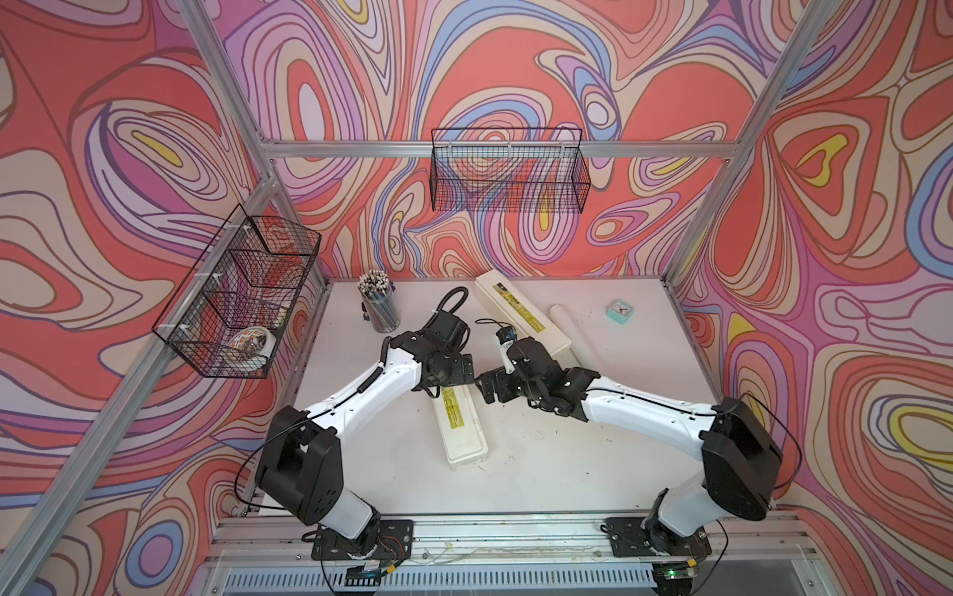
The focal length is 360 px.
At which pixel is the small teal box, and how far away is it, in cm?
(619, 311), 111.2 cm
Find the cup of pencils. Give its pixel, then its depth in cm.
(377, 288), 95.6 cm
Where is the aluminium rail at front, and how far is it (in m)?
(239, 544), 0.762 m
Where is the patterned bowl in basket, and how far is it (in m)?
(259, 339), 0.740 m
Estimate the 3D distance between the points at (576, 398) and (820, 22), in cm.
87.4
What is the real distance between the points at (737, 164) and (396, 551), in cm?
120.4
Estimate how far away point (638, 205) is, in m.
1.066
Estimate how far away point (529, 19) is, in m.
0.743
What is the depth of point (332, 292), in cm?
120.6
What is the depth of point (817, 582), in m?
0.709
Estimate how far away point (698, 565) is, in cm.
71.9
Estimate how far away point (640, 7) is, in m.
0.727
